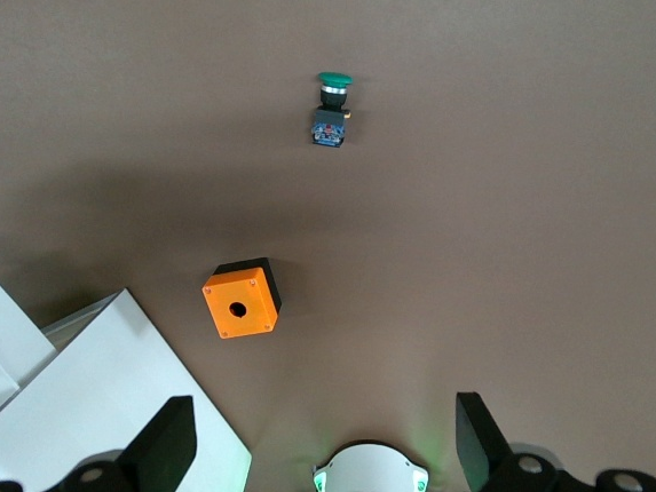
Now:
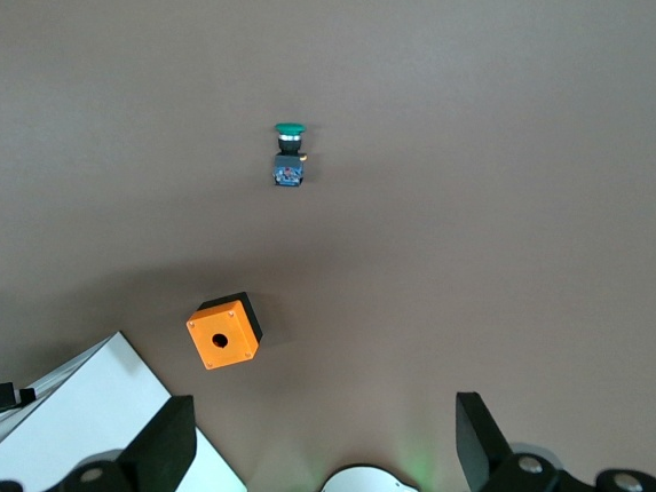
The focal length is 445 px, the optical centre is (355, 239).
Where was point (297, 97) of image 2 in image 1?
[346, 43]
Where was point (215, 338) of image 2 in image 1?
[233, 306]
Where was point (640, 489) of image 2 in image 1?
on the gripper
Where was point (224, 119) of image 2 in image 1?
[260, 61]
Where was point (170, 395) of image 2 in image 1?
[177, 357]
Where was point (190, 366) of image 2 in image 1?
[203, 331]
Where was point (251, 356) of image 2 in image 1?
[270, 328]
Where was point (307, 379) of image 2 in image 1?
[324, 353]
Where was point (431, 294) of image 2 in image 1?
[468, 277]
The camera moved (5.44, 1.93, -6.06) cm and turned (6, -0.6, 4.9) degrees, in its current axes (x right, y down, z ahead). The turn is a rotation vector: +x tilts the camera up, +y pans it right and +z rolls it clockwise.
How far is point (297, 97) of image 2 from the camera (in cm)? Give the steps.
Same point in image 1: (346, 43)
Lens distortion: small
Without the rotation = (346, 43) rotated by (-6, 0.6, -4.9) degrees = (337, 98)
Disparity in x = 337 − 297 = 40 px
Pixels from centre = 337 − 355 = -18 px
Depth = (focal length × move right − pixels from centre × move ahead) ÷ disparity = (445 × 5.44 − (-18) × (-6.06)) ÷ 40 = (2420.8 − 109.08) ÷ 40 = 2311.72 ÷ 40 = 57.8 cm
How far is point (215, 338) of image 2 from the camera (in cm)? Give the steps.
Same point in image 1: (233, 306)
Lens distortion: small
Without the rotation = (233, 306) rotated by (-6, 0.6, -4.9) degrees = (244, 365)
Disparity in x = 244 − 215 = 29 px
Pixels from centre = 244 − 355 = -111 px
Depth = (focal length × move right − pixels from centre × move ahead) ÷ disparity = (445 × 5.44 − (-111) × (-6.06)) ÷ 29 = (2420.8 − 672.66) ÷ 29 = 1748.14 ÷ 29 = 60.3 cm
